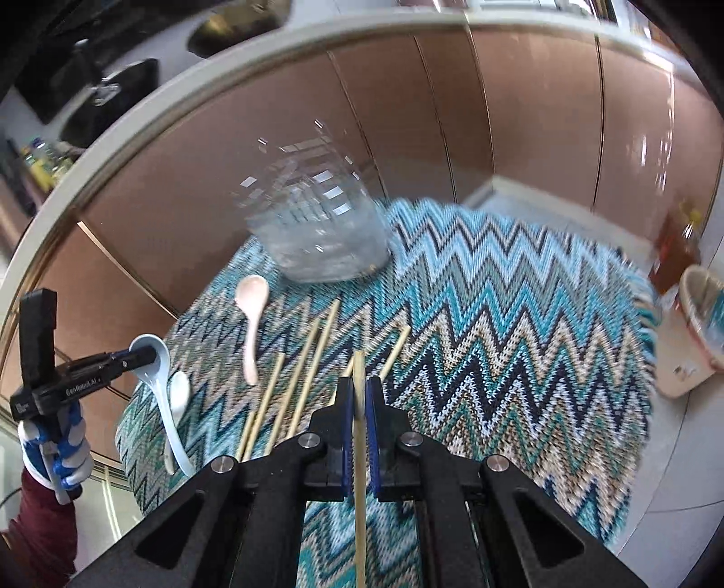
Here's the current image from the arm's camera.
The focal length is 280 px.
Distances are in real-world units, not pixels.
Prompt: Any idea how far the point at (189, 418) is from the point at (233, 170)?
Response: About 42.3 cm apart.

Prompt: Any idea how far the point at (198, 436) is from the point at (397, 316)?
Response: About 23.6 cm apart.

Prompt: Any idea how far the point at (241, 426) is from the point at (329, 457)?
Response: About 19.6 cm apart.

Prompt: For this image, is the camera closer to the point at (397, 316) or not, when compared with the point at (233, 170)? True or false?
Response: true

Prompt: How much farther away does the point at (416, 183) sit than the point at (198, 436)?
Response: Roughly 49.8 cm farther from the camera.

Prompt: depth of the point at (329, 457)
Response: Roughly 7.1 cm from the viewpoint.

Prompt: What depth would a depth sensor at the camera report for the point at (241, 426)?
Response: Maybe 22.7 cm.

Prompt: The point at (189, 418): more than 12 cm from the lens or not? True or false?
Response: true

